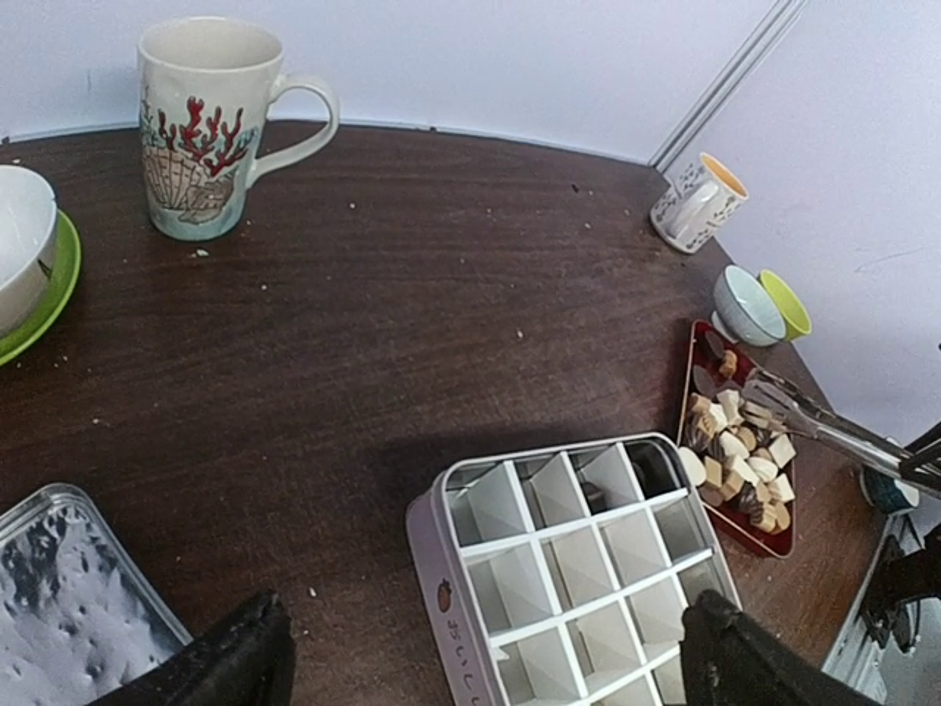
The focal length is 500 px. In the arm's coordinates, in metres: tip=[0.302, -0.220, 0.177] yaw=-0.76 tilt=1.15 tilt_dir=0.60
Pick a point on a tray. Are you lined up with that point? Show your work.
Tray: at (510, 587)
Where the gripper would land if lowered vertically: (345, 662)
Gap right in the picture ≈ 0.083 m
Gap up in the picture ≈ 0.048 m
Picture right, in the arm's axes = (cos(yaw), sin(yaw)) = (cos(-0.76), sin(-0.76)) = (0.725, -0.689)
Picture up, in the arm's axes = (-sin(yaw), cos(yaw)) = (0.689, 0.725)
Move = gap right · picture right + gap up · picture up = 0.083 · (0.725, -0.689) + 0.048 · (0.689, 0.725) = (0.093, -0.022) m
New position = tip + move = (0.302, -0.220) + (0.093, -0.022) = (0.395, -0.242) m
Distance to move = √(0.093² + (-0.022)²) = 0.096 m
Lined up (within 0.02 m)? 0.096 ≥ 0.02, so no
